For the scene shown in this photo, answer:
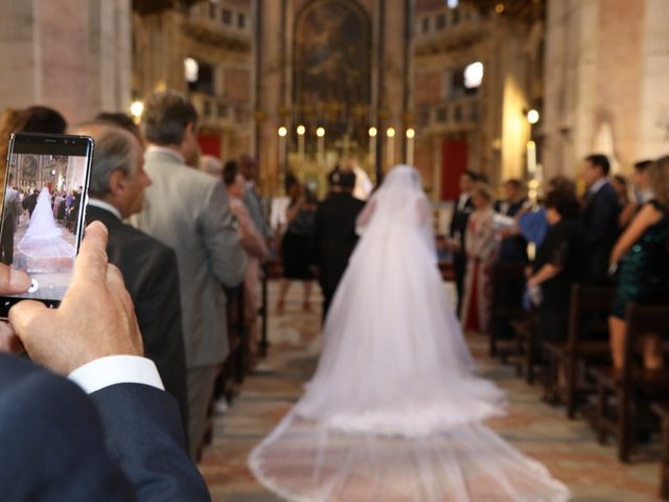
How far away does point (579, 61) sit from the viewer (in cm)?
1150

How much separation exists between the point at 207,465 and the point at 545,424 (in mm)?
2764

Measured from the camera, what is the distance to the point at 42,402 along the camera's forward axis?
56 centimetres

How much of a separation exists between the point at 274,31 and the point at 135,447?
1172 inches

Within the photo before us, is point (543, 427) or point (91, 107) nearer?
point (543, 427)

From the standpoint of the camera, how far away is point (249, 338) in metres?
8.05

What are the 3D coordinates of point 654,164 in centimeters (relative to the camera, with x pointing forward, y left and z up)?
(499, -211, 57)

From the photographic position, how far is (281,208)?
42.0 feet

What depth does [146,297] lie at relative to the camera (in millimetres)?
2582

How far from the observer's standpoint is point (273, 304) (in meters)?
12.3

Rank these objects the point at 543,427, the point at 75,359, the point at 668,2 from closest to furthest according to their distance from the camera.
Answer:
1. the point at 75,359
2. the point at 543,427
3. the point at 668,2

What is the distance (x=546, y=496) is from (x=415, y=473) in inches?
32.2

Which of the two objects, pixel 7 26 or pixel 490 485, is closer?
pixel 490 485

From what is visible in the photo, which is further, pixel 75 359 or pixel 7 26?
pixel 7 26

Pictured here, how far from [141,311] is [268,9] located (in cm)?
2849

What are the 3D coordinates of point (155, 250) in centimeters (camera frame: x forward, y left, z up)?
(262, 62, 0)

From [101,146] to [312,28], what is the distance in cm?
2900

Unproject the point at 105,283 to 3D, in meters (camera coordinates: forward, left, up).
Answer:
(1.08, 0.33, -0.05)

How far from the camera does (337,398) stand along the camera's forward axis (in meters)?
6.42

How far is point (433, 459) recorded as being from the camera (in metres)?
5.13

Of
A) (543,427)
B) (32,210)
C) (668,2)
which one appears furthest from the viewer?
(668,2)

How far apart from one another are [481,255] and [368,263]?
275 centimetres

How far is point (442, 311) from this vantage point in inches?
273
